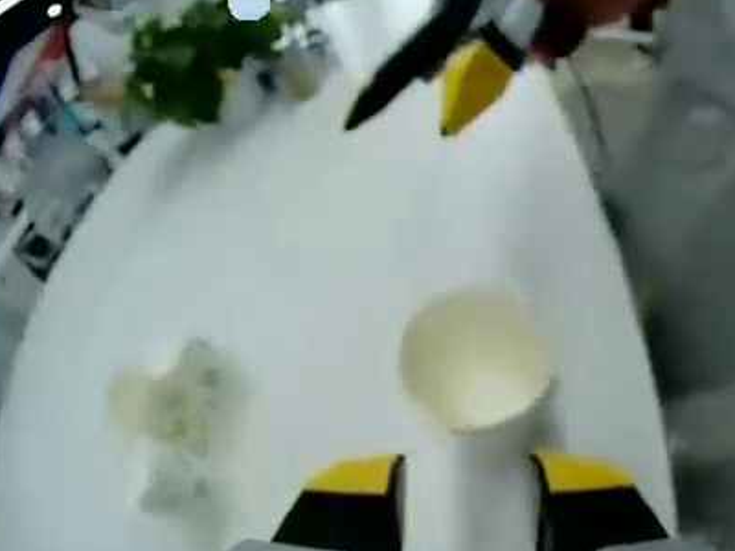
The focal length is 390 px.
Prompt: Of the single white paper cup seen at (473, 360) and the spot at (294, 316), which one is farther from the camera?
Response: spot at (294, 316)

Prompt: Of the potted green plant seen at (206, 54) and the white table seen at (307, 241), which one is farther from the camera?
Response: potted green plant

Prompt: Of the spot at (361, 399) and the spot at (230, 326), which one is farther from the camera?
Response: spot at (230, 326)

